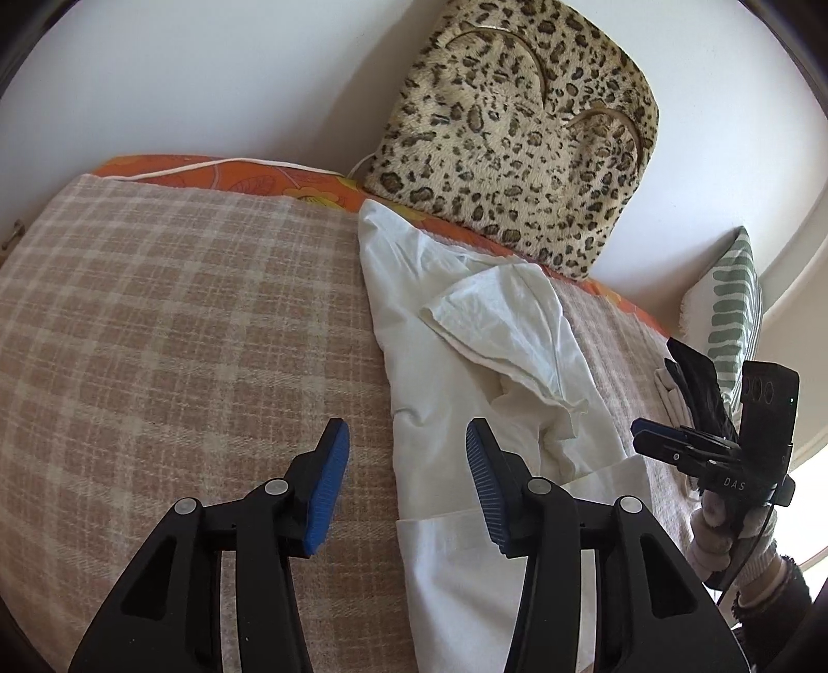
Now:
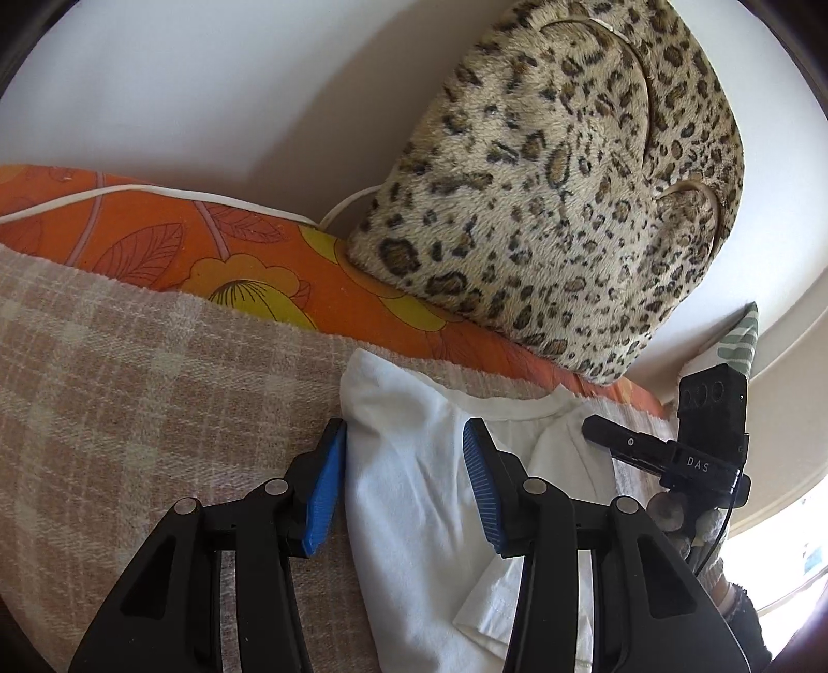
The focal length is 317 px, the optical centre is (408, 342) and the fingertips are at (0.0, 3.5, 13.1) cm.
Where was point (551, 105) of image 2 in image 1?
[460, 87]
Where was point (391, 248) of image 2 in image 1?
[386, 178]
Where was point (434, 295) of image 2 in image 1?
[416, 202]
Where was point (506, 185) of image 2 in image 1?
[446, 136]
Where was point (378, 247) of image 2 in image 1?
[379, 178]
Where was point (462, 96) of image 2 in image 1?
[410, 94]
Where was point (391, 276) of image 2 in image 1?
[389, 194]
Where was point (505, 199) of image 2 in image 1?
[446, 143]
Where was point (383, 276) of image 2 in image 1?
[384, 194]
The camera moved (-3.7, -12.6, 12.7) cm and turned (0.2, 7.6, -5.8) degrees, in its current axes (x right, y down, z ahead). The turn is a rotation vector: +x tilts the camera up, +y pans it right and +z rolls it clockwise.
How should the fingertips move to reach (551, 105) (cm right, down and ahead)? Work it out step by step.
Same point in image 1: (460, 87)
Lens distortion: too large to triangulate
Estimated depth ≈ 13.6 cm
Right of the camera ≈ 8.6 cm
Down from the camera ≈ -14.2 cm
Offset = (right, down, depth) - fingertips = (8.6, -14.2, 13.6) - (0.0, 3.5, 13.1) = (8.6, -17.7, 0.5) cm
Would closing now pinch that exact spot? no
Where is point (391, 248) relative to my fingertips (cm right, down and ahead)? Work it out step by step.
Same point in image 1: (386, 178)
Lens distortion: too large to triangulate
Estimated depth ≈ 17.9 cm
Right of the camera ≈ -1.0 cm
Down from the camera ≈ -5.5 cm
Offset = (right, down, depth) - fingertips = (-1.0, -5.5, 17.9) - (0.0, 3.5, 13.1) = (-1.0, -9.0, 4.8) cm
Would closing now pinch that exact spot? no
